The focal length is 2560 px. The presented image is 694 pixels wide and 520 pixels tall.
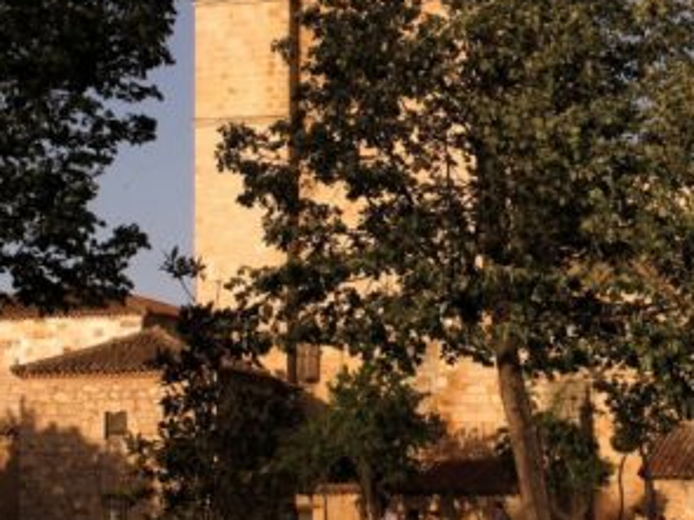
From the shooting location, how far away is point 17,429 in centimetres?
5887

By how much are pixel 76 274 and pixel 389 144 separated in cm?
402

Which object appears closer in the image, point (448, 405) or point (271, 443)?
point (271, 443)

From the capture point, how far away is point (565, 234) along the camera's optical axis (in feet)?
95.0

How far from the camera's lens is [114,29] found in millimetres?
30422

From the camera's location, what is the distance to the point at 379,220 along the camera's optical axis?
97.2 feet

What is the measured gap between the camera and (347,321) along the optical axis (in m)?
29.5

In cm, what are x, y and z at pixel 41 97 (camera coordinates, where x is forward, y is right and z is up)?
(2995, -356, 189)

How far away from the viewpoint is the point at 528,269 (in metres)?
28.1

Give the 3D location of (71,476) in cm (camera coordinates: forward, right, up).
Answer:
(5559, -592, -466)

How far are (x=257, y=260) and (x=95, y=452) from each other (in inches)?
289

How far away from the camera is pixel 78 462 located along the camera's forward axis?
182ft

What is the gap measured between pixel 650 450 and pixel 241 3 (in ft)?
62.8

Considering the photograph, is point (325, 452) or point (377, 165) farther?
point (325, 452)

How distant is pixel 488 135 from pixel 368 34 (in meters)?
2.46

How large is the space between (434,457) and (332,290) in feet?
91.9

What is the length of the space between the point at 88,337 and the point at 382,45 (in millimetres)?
35949

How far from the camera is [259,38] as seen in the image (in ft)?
204

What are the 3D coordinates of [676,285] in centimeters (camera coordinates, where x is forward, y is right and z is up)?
(2819, 364, -29)

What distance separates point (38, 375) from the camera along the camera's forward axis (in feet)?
183

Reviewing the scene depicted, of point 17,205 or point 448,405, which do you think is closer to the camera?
point 17,205
